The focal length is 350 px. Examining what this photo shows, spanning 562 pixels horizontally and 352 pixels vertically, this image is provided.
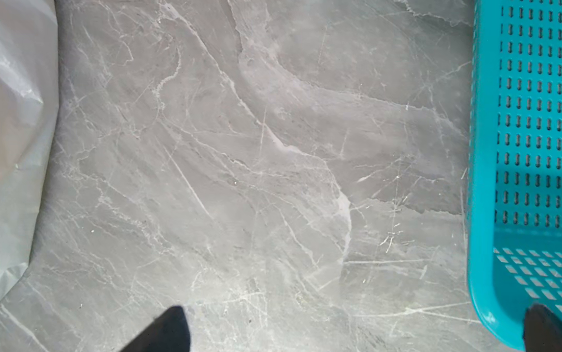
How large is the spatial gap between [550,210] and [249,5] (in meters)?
0.305

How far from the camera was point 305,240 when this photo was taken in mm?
297

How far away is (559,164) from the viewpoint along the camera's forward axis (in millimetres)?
259

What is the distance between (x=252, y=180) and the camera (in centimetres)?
30.4

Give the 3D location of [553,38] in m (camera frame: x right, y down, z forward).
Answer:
(0.239, -0.111, 0.254)

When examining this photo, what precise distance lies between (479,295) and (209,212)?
0.692 ft

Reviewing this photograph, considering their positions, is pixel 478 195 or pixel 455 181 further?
pixel 455 181

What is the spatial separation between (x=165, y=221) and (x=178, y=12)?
0.538ft

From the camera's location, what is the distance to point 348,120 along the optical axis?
29.0 cm

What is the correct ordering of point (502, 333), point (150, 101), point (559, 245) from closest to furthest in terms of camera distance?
point (502, 333) < point (559, 245) < point (150, 101)

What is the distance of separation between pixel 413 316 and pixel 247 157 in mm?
182

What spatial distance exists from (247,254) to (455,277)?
0.171 meters

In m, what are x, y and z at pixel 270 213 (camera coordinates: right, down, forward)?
(-0.005, 0.027, 0.302)

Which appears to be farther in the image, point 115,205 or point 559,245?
point 115,205

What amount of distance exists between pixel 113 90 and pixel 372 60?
0.714 feet

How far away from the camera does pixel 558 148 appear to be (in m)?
0.259

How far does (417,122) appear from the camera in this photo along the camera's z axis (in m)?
0.280

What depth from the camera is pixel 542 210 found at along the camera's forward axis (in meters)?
0.260

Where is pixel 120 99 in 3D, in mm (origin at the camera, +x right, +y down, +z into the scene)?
(-129, -62, 322)

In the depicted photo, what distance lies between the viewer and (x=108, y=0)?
0.323 meters

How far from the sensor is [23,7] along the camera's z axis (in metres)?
0.303

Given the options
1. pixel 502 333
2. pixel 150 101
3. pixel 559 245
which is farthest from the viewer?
pixel 150 101

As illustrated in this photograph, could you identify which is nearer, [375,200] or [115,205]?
[375,200]
